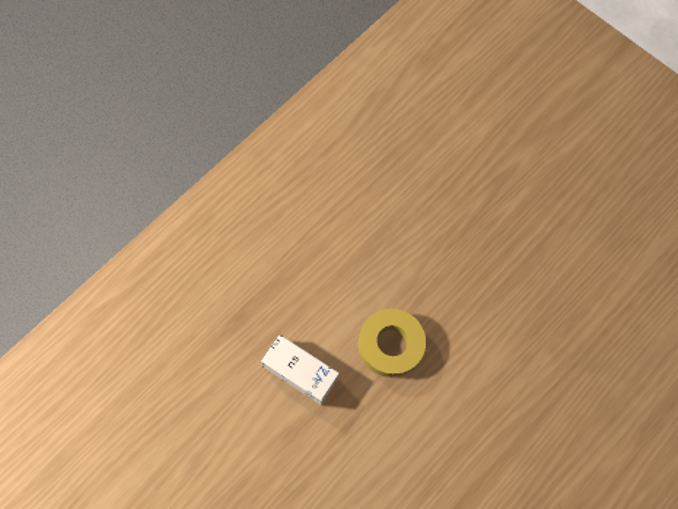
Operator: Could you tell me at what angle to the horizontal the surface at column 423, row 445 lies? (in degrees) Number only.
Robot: 0
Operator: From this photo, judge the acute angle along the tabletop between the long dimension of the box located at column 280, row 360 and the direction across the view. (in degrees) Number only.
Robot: 33
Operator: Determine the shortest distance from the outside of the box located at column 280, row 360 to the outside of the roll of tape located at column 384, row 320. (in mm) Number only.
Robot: 31
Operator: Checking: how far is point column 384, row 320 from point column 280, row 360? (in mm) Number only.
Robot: 114
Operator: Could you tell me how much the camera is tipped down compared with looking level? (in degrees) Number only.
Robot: 70
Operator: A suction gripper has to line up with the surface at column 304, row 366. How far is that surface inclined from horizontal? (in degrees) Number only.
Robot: 0
